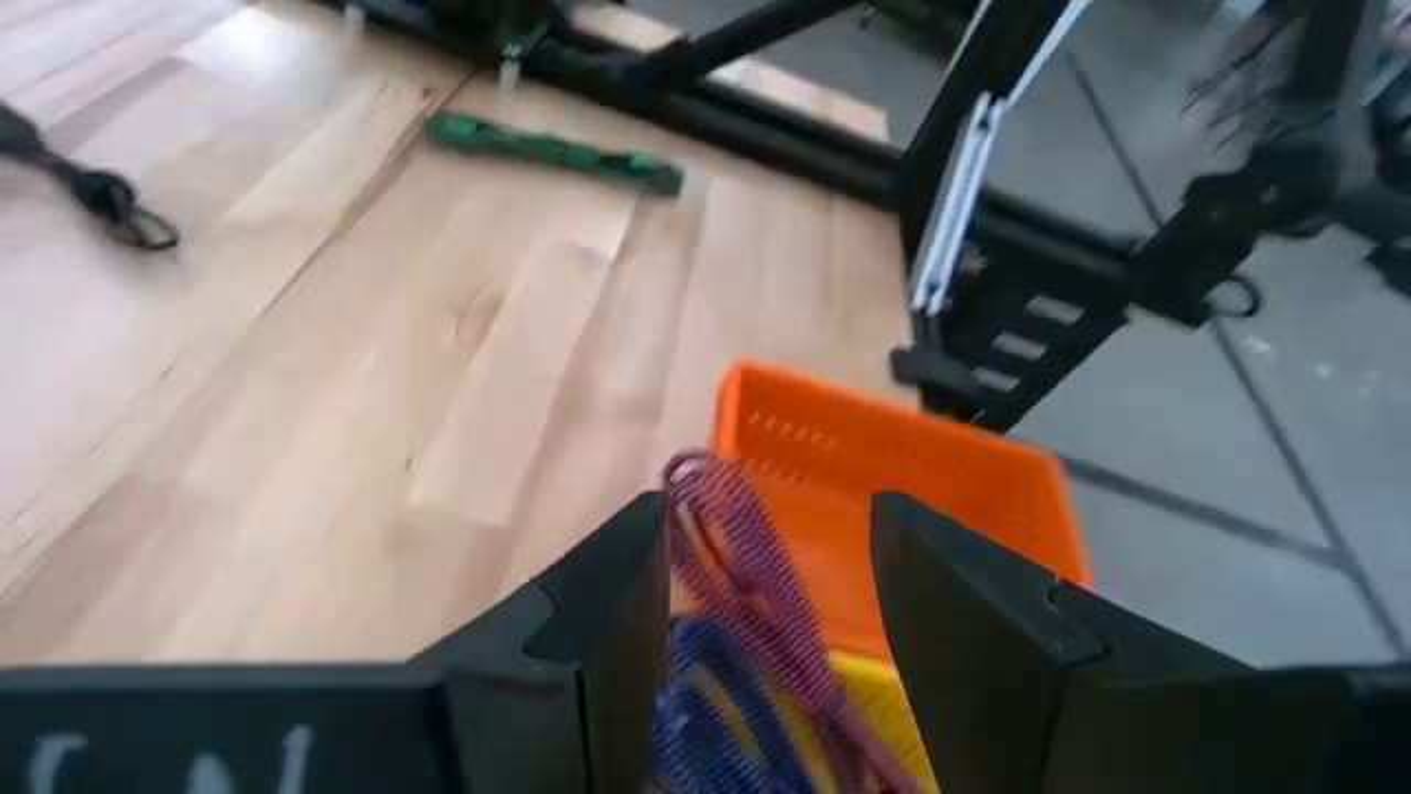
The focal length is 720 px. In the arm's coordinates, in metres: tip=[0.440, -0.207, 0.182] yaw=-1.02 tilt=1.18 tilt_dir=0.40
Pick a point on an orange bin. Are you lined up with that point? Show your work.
Orange bin: pixel (830, 448)
Where the gripper would land, going straight down: below the image
Gap right in the image: about 0.088 m
Gap up in the image: about 0.148 m
Image right, in the arm's axes = (cos(yaw), sin(yaw)) = (cos(-1.02), sin(-1.02)) = (0.523, -0.852)
Image up, in the arm's axes = (-sin(yaw), cos(yaw)) = (0.852, 0.523)
Move = gap right * image right + gap up * image up = 0.088 * (0.523, -0.852) + 0.148 * (0.852, 0.523) = (0.172, 0.002) m
Target = tip + move = (0.440, -0.207) + (0.172, 0.002) = (0.612, -0.205) m
Length of the move = sqrt(0.172^2 + 0.002^2) = 0.172 m
Lined up (within 0.02 m)? 0.172 >= 0.02, so no
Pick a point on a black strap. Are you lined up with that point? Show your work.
Black strap: pixel (104, 195)
Where the gripper would land, going straight down: below the image
Gap right in the image: about -0.241 m
Gap up in the image: about 0.222 m
Image right, in the arm's axes = (cos(yaw), sin(yaw)) = (cos(-1.02), sin(-1.02)) = (0.523, -0.852)
Image up, in the arm's axes = (-sin(yaw), cos(yaw)) = (0.852, 0.523)
Move = gap right * image right + gap up * image up = -0.241 * (0.523, -0.852) + 0.222 * (0.852, 0.523) = (0.063, 0.321) m
Target = tip + move = (0.440, -0.207) + (0.063, 0.321) = (0.503, 0.114) m
Length of the move = sqrt(0.063^2 + 0.321^2) = 0.327 m
Lined up (within 0.02 m)? 0.327 >= 0.02, so no
